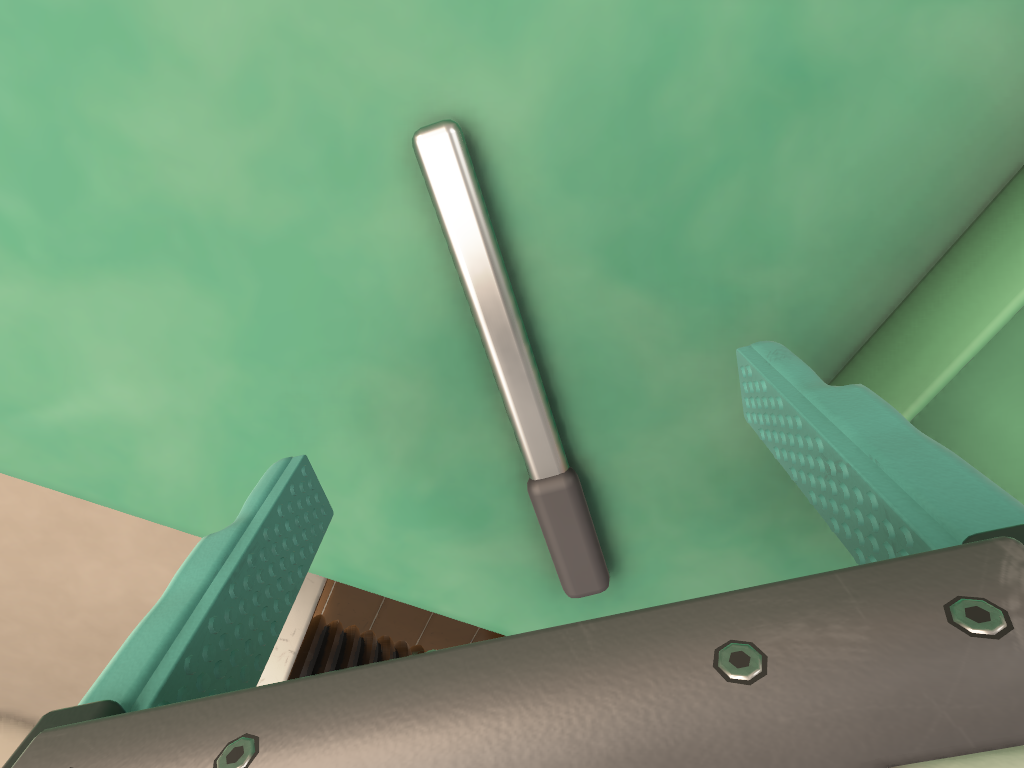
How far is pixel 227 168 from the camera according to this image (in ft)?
0.539

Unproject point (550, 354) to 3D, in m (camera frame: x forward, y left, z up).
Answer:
(0.187, -0.012, 0.009)

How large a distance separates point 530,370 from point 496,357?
0.45 inches

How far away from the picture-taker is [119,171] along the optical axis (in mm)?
164

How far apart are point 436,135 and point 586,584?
15.6 centimetres

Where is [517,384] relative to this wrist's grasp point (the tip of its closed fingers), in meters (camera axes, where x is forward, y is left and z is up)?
(0.031, 0.001, 0.013)

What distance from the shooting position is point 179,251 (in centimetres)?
17.3

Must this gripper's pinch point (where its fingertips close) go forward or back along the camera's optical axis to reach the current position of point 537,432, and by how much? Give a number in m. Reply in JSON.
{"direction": "forward", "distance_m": 0.038}

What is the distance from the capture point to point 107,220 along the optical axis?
0.557 ft

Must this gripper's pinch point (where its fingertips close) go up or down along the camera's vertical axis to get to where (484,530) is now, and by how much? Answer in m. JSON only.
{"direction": "down", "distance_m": 0.040}

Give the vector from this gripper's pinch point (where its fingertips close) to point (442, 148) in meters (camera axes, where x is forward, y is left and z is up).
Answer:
(0.003, 0.021, 0.075)

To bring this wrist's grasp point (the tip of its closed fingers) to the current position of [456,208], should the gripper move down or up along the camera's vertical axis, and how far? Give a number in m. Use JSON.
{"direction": "up", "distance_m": 0.061}

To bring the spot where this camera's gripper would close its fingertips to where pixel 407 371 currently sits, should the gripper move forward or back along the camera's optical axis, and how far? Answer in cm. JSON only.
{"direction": "forward", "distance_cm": 3.7}

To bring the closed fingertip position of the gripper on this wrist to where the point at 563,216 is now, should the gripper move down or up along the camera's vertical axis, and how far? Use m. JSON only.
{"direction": "up", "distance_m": 0.062}

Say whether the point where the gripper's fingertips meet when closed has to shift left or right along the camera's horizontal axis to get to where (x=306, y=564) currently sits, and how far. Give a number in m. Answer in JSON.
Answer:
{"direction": "left", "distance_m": 0.052}

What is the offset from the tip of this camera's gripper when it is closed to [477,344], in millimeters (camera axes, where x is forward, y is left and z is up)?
(34, 13, 26)

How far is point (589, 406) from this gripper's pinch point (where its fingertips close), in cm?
4.9

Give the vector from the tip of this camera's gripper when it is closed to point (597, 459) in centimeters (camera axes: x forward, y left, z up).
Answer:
(5.1, -2.7, -1.3)

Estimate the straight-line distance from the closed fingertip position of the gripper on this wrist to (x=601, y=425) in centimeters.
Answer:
5.4
